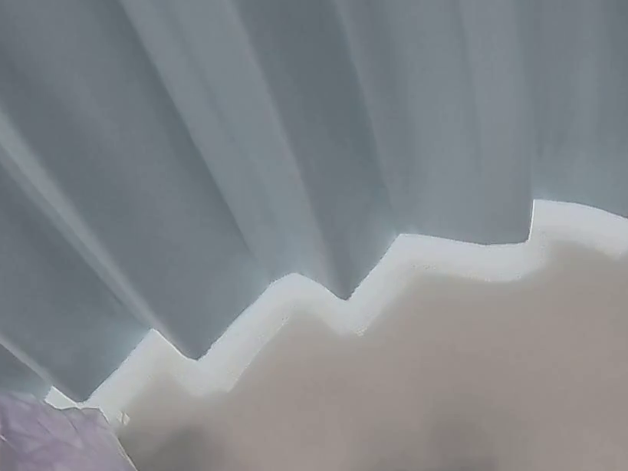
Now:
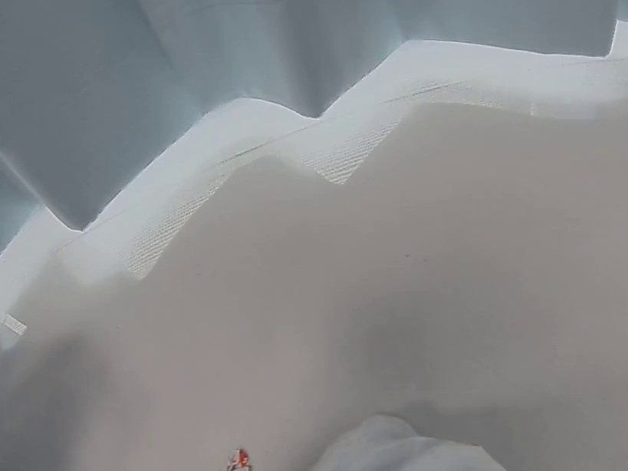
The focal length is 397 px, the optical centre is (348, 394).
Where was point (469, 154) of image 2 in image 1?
[436, 321]
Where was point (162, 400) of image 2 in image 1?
[261, 469]
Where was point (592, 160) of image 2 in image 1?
[511, 320]
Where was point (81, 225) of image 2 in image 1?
[196, 356]
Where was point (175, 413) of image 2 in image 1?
out of view
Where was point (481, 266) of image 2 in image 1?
[437, 396]
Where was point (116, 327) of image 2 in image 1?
[223, 424]
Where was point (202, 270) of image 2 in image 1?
[279, 392]
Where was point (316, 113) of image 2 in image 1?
[346, 296]
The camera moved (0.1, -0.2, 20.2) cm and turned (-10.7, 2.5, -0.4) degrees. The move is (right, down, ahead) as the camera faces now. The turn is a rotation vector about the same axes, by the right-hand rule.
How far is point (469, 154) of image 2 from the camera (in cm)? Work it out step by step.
Same point in image 1: (436, 321)
Lens distortion: too large to triangulate
Estimated depth ≈ 25.7 cm
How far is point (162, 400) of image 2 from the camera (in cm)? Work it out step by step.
Same point in image 1: (261, 469)
Lens distortion: too large to triangulate
Estimated depth ≈ 23.8 cm
